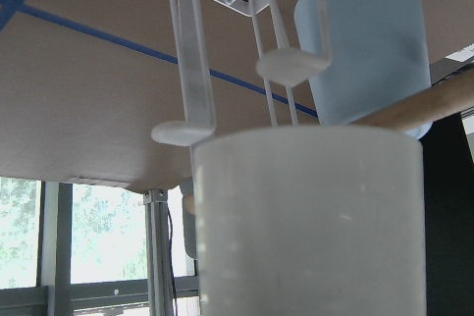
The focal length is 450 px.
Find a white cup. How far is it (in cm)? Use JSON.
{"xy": [310, 222], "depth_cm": 10.6}
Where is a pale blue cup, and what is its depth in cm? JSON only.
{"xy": [380, 63], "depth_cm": 21.8}
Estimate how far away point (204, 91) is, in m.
0.222
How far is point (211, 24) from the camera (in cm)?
39.7
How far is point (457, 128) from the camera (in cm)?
55.7
